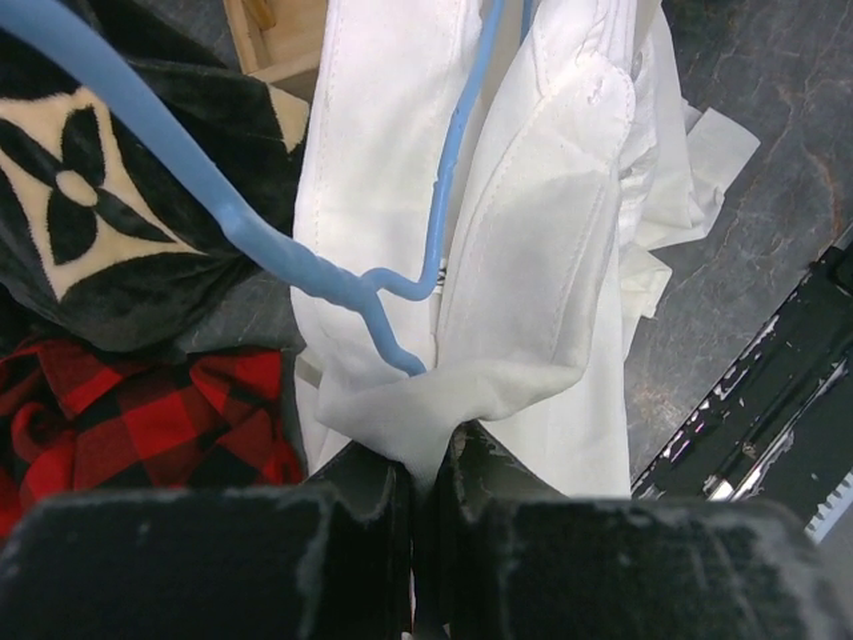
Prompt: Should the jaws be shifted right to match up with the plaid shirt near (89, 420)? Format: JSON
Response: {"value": false}

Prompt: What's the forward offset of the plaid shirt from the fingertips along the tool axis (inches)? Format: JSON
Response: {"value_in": 4.0}

